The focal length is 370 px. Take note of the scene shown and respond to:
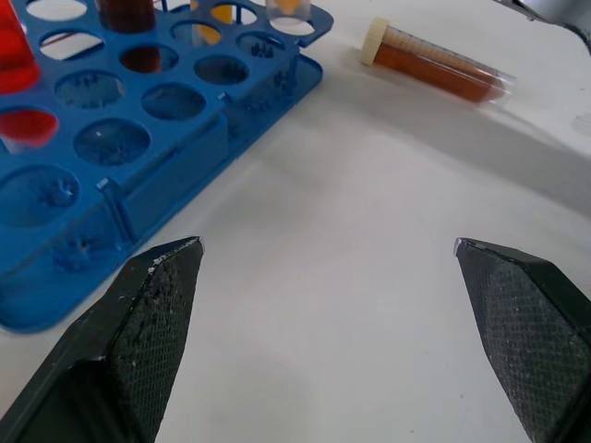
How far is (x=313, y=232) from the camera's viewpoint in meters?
0.193

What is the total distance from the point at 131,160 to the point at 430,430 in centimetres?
16.8

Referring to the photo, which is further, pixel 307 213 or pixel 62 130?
pixel 307 213

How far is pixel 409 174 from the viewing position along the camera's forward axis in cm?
23.0

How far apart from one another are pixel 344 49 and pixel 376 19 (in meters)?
0.036

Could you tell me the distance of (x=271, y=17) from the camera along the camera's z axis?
0.225m

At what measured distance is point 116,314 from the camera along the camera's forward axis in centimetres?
6.2

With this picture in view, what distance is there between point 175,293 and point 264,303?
0.088m

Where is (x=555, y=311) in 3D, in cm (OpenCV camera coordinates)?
(4.5, 1.5, 6.3)

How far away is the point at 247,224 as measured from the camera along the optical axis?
0.189 meters

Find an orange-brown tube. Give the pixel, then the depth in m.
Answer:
[434, 65], 0.275 m

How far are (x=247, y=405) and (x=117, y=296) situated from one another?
9.1cm

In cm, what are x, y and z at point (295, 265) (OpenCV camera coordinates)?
(0.0, 2.1, 17.9)

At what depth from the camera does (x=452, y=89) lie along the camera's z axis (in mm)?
284

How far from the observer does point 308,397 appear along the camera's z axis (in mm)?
145

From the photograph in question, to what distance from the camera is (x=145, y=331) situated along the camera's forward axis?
0.066m

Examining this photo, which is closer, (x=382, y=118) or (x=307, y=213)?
(x=307, y=213)

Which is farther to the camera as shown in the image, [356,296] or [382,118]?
[382,118]
